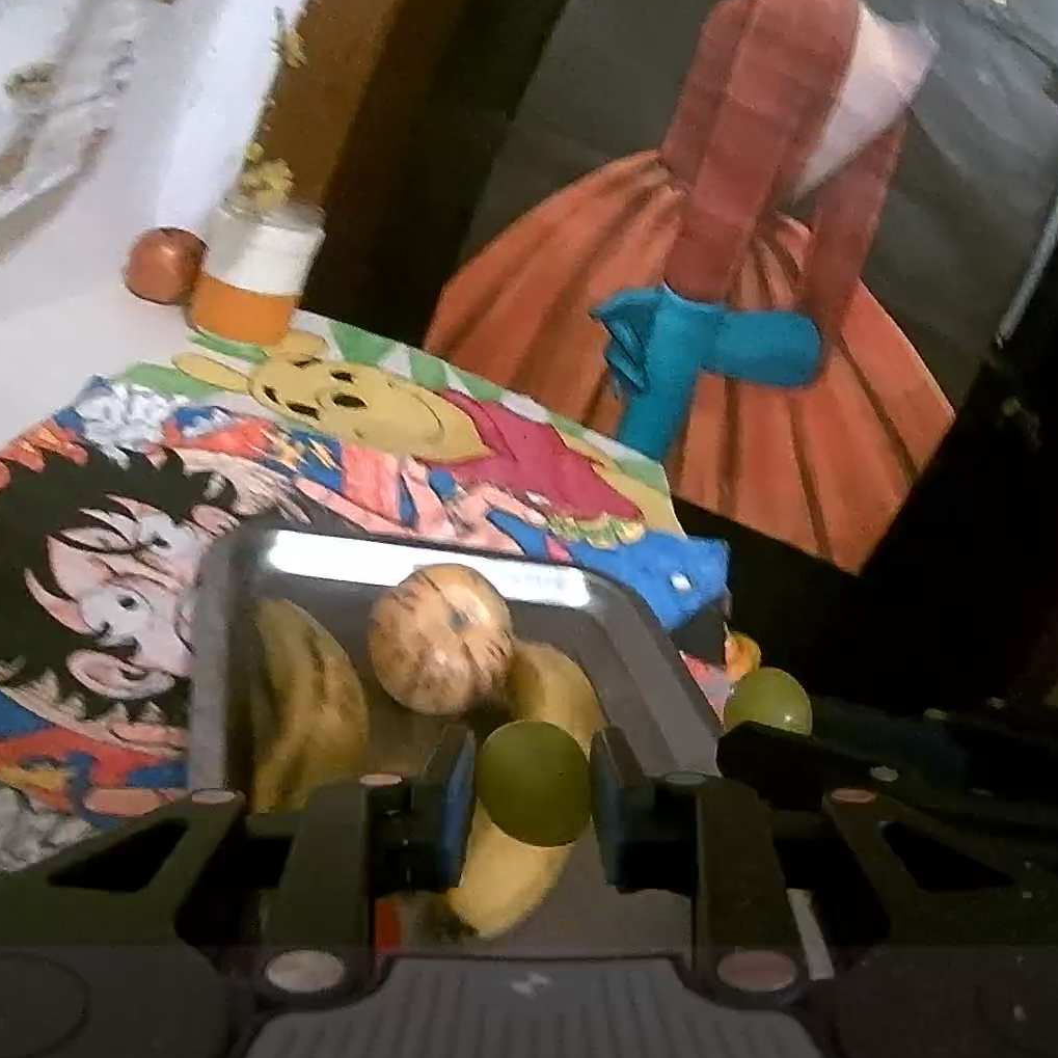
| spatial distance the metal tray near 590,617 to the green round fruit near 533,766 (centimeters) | 22.0 |
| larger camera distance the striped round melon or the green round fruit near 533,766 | striped round melon |
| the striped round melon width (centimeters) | 4.9 |
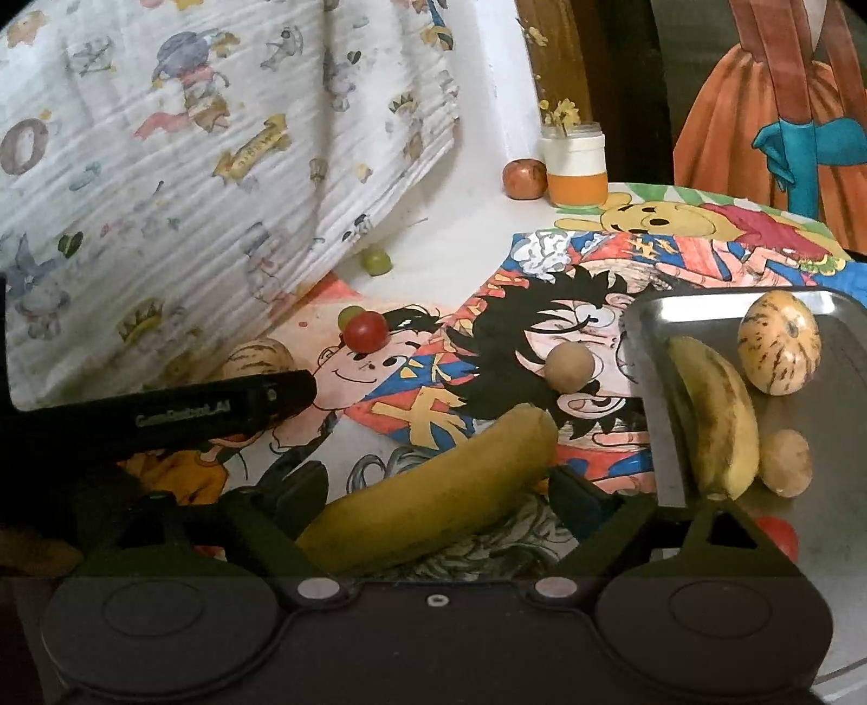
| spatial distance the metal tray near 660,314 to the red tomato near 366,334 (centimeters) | 20.1 |
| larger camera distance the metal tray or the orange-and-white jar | orange-and-white jar |
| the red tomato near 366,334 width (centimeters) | 3.3 |
